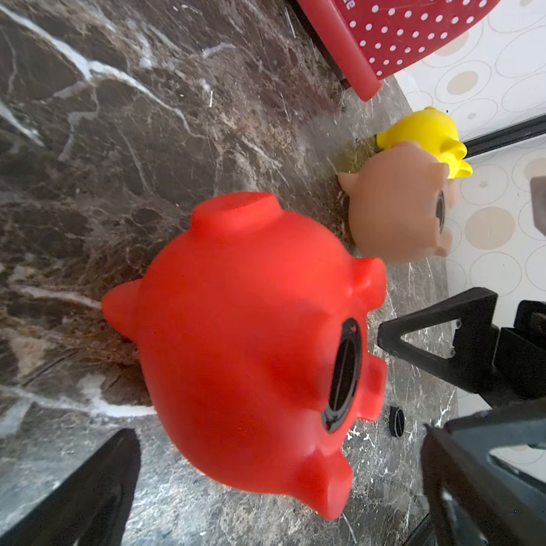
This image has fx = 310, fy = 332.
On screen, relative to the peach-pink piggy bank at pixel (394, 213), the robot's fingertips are lower.
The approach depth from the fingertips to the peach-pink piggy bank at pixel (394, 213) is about 23 cm.
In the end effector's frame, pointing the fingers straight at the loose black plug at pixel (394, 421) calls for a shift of 15 cm to the right and 24 cm down.
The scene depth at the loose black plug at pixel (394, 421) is 39 cm.
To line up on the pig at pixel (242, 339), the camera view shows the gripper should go up.
